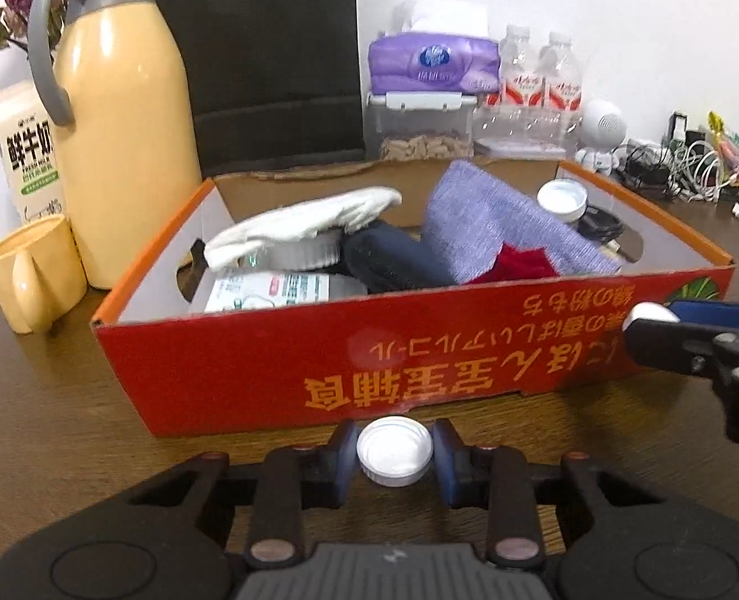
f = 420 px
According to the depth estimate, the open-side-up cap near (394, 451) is 0.13 m from the camera.
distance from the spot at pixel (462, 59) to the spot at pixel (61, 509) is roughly 0.48 m
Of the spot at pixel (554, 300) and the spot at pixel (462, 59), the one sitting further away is the spot at pixel (462, 59).
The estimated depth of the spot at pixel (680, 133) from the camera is 0.53 m.
